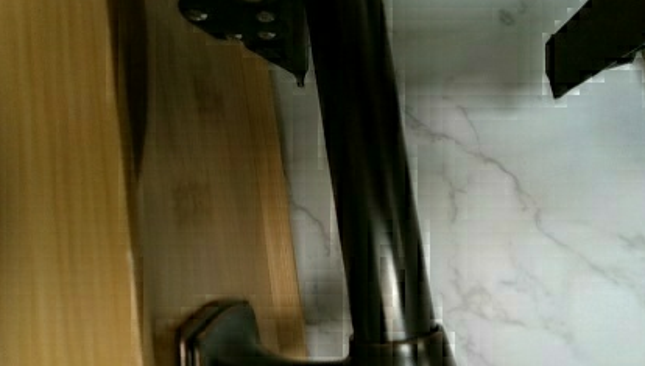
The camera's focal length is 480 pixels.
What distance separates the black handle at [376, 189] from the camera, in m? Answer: Maybe 0.12 meters.
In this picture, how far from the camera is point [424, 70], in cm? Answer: Looks like 21 centimeters.
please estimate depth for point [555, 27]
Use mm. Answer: Somewhere near 202 millimeters.
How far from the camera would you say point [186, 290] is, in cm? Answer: About 12 centimeters.
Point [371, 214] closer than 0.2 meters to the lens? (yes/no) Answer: Yes
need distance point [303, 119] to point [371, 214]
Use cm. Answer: It's about 11 centimeters.
